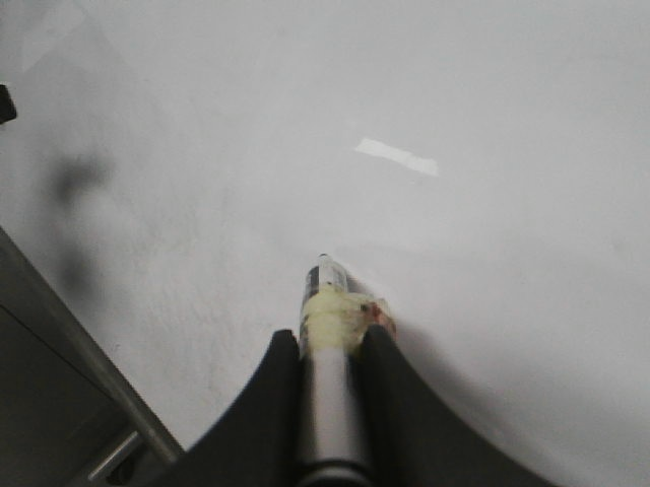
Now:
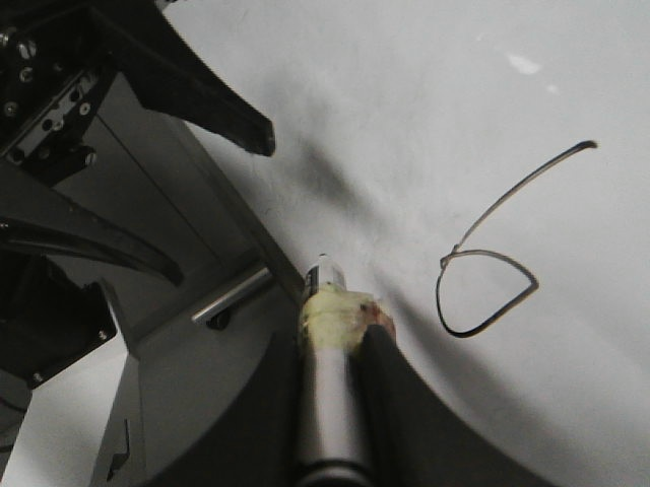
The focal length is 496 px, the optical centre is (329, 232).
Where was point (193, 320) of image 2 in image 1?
[90, 479]
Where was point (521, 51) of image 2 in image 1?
[285, 179]
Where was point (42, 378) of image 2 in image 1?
out of view
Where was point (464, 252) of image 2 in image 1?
hidden
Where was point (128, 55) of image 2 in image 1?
out of view
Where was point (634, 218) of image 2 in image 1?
[384, 307]
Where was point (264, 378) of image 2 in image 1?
on the gripper
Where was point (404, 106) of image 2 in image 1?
[213, 232]
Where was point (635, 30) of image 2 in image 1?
[352, 158]
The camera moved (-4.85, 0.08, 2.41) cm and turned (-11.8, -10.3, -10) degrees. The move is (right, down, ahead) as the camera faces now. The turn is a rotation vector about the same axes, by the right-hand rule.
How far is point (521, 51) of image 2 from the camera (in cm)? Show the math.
In image 1: (285, 179)
Lens distortion: small
Without the rotation = (285, 179) rotated by (11.8, 10.3, 10) degrees = (394, 73)
Disparity in x = 394 - 521 = -127 px
Pixels from centre = 394 - 329 = 65 px
Depth = (focal length × move right - pixels from centre × move ahead) / disparity = (496 × (-4.85) - 65 × 2.41) / (-127) = (-2405.6 - 156.65) / (-127) = -2562.25 / (-127) = 20.2 cm
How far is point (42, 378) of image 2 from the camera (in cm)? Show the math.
In image 1: out of view, so can't triangulate
Depth ≈ 49.0 cm
